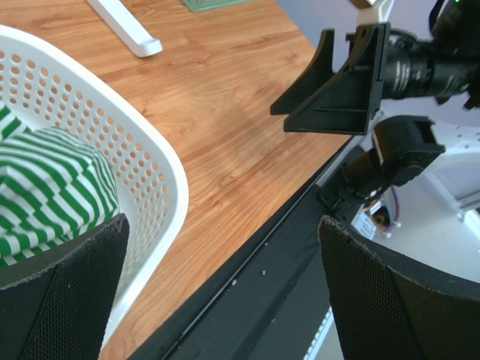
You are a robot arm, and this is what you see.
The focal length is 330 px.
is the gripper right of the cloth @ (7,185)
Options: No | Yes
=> Yes
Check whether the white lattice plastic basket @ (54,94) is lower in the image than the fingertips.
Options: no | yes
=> no
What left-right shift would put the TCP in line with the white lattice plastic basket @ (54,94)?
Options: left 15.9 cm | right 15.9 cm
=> left 15.9 cm
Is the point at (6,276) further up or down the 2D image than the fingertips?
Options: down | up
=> down
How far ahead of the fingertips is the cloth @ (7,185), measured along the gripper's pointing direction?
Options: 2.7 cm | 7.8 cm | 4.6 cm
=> 2.7 cm
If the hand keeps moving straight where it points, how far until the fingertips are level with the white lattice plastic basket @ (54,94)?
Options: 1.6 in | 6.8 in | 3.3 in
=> 6.8 in
